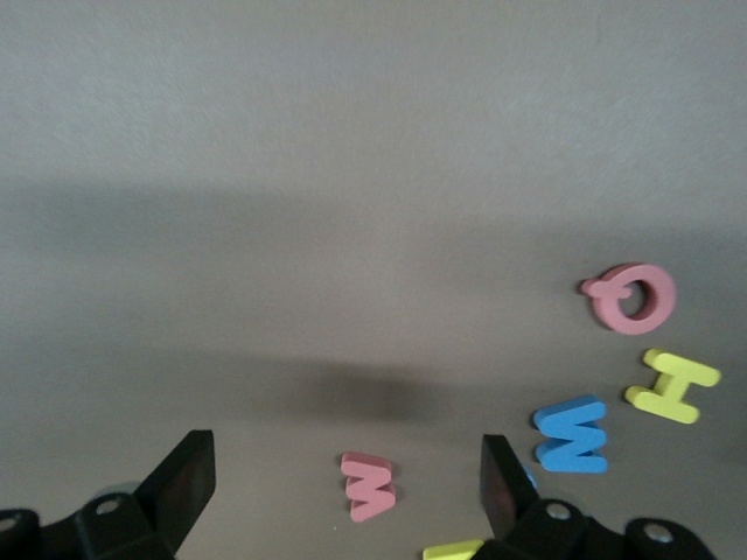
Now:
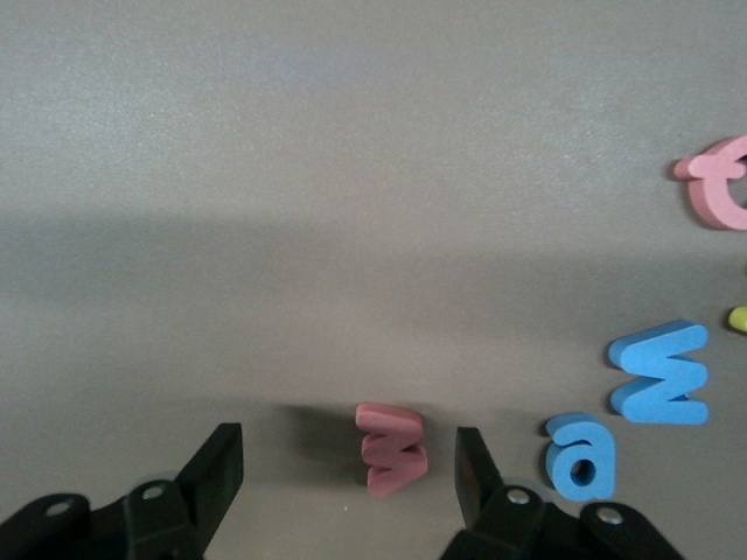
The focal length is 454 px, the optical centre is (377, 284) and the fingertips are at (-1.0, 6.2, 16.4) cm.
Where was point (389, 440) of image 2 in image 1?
[366, 482]
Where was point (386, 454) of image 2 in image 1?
[364, 491]
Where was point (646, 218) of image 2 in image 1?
[560, 319]
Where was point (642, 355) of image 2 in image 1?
[557, 422]
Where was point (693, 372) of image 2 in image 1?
[595, 436]
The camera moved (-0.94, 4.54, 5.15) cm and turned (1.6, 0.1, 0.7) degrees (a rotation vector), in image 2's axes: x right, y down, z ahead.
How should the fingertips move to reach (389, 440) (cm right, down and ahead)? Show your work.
Same point in image 1: (366, 482)
Lens distortion: small
Corrected for the turn = (366, 482) rotated by (-1.6, -0.1, -0.7) degrees = (368, 497)
Disparity in y = 497 − 440 = 57 px
Pixels from centre = 497 − 284 = 213 px
Depth = (focal length × move down − pixels from centre × move ahead) / disparity = (454 × 4.54 − 213 × 5.15) / 57 = (2061.16 − 1096.95) / 57 = 964.21 / 57 = 16.9 cm
Right of the camera = (x − centre x) × depth / focal length = (389 − 377) × 16.9 / 454 = 0.4 cm
Down from the camera = (y − centre y) × depth / focal length = (440 − 284) × 16.9 / 454 = 5.8 cm
Offset = (right, down, depth) − fingertips = (0.4, 5.8, 16.9) − (-1.0, 6.2, 16.4) = (1.4, -0.4, 0.5) cm
Between the fingers? yes
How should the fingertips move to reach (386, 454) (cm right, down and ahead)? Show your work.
Same point in image 1: (364, 491)
Lens distortion: small
Corrected for the turn = (364, 491) rotated by (-1.6, -0.1, -0.7) degrees = (366, 507)
Disparity in y = 507 − 454 = 53 px
Pixels from centre = 507 − 284 = 223 px
Depth = (focal length × move down − pixels from centre × move ahead) / disparity = (454 × 4.54 − 223 × 5.15) / 53 = (2061.16 − 1148.45) / 53 = 912.71 / 53 = 17.2 cm
Right of the camera = (x − centre x) × depth / focal length = (386 − 377) × 17.2 / 454 = 0.3 cm
Down from the camera = (y − centre y) × depth / focal length = (454 − 284) × 17.2 / 454 = 6.4 cm
Offset = (right, down, depth) − fingertips = (0.3, 6.4, 17.2) − (-1.0, 6.2, 16.4) = (1.3, 0.2, 0.8) cm
Between the fingers? maybe
